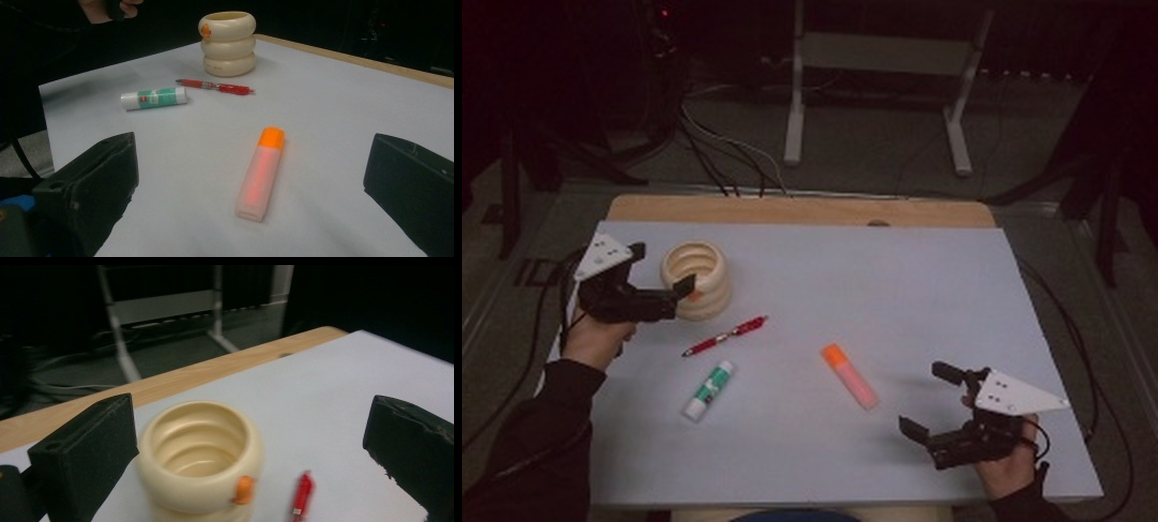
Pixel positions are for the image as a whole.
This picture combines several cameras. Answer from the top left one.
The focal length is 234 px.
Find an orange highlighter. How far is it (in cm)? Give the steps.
Position in the image: (260, 172)
Endpoints: (248, 169), (276, 177)
Size in pixels = sqrt((276 - 248)^2 + (177 - 169)^2) = 29 px
Actual size: about 2.7 cm
Depth = focal length * actual size / size in pixels = 234 * 2.7 / 29 = 21.8 cm
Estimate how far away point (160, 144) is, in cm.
28.6
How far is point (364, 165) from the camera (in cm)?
23.3
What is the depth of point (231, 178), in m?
0.234
